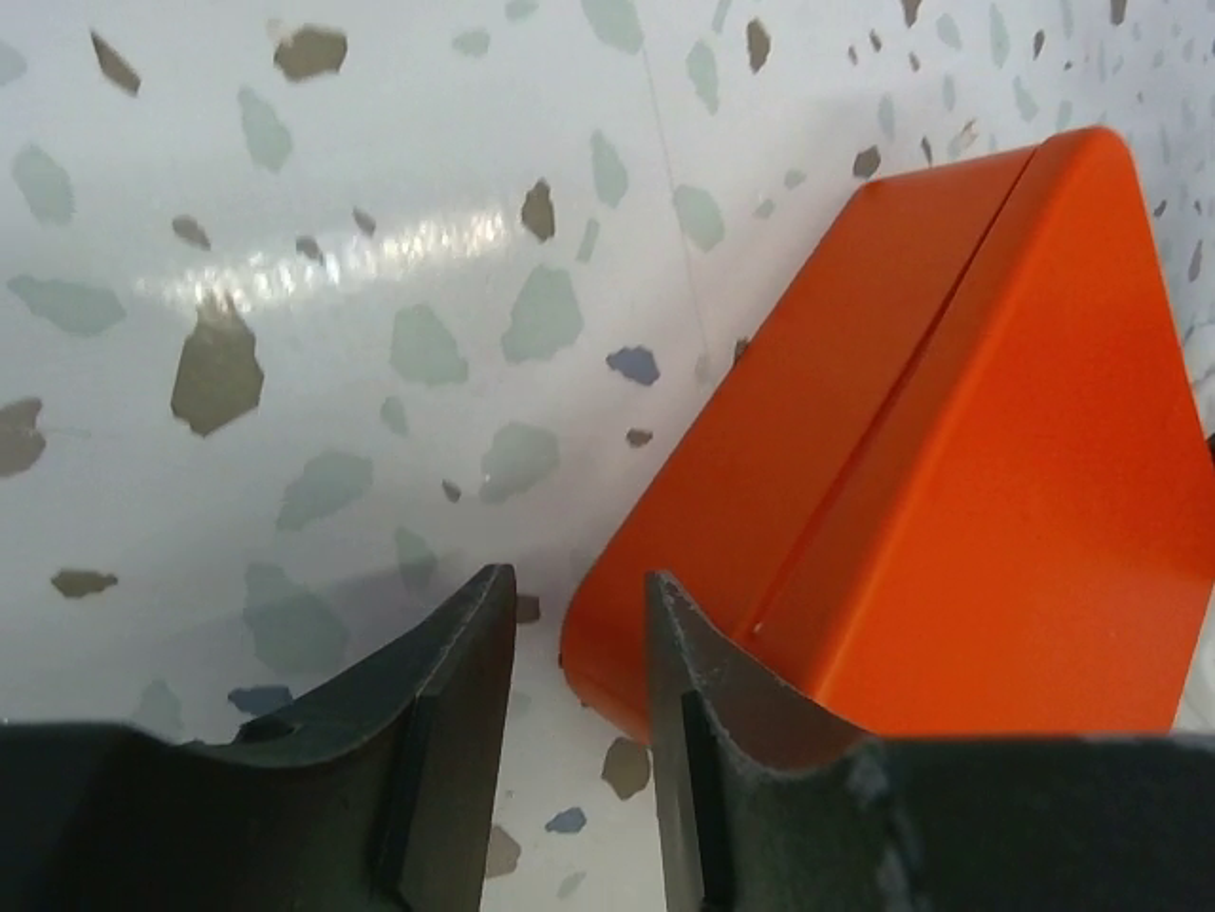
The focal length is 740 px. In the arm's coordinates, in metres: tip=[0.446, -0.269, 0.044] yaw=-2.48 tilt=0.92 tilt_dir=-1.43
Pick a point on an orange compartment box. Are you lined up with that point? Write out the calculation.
Orange compartment box: pixel (938, 502)
Going straight down, the gripper lands at: (519, 560)
Error right in the image ~ 0.059 m
Error up in the image ~ 0.017 m
Image right, in the arm's axes = (cos(yaw), sin(yaw)) = (cos(-2.48), sin(-2.48)) = (-0.789, -0.614)
Image up, in the arm's axes = (-sin(yaw), cos(yaw)) = (0.614, -0.789)
Move = error right * image right + error up * image up = 0.059 * (-0.789, -0.614) + 0.017 * (0.614, -0.789) = (-0.036, -0.050) m
New position = tip + move = (0.446, -0.269) + (-0.036, -0.050) = (0.410, -0.319) m
Length of the move = sqrt((-0.036)**2 + (-0.050)**2) = 0.062 m
Lined up (within 0.02 m)? 0.062 >= 0.02, so no
